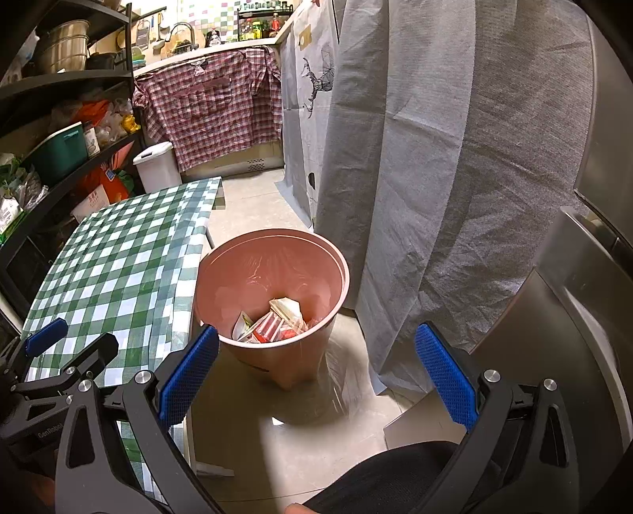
Q: Can you estimate how far the pink bin @ (273, 276) is from the checked worktop @ (118, 269) in millimeters?
A: 317 mm
Q: Is the spot at (396, 219) or the spot at (181, 140) the nearer one?
A: The spot at (396, 219)
Q: How far does the camera sit from the spot at (264, 225) in millimeters?
A: 969 mm
Q: The spot at (319, 349) is how far from the camera in millimeters?
A: 360 mm
Q: Checking: how far is the checked worktop @ (118, 269) from my camera right now in millimeters?
A: 327 mm
Q: distance from camera to the spot at (377, 325) in millimeters?
A: 455 mm
Q: how far away is the pink bin @ (273, 276) from the camera in this shot
Answer in millimeters.
A: 506 mm
